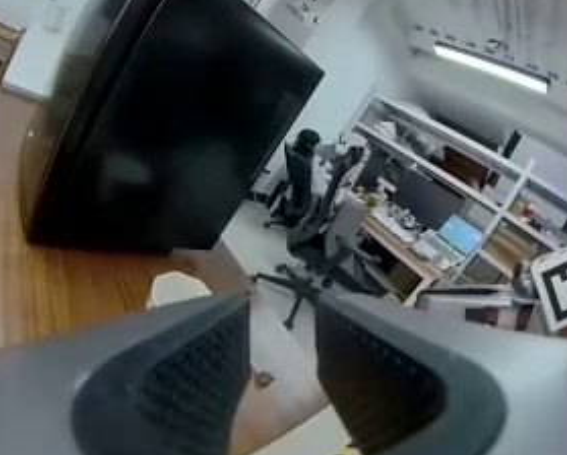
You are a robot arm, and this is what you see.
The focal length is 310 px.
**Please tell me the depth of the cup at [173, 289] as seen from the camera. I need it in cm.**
44.2

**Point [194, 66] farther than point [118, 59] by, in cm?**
6.4

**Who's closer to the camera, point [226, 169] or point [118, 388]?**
point [118, 388]

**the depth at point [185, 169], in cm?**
48.2

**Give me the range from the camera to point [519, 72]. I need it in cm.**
197.5

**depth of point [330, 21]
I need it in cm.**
213.7

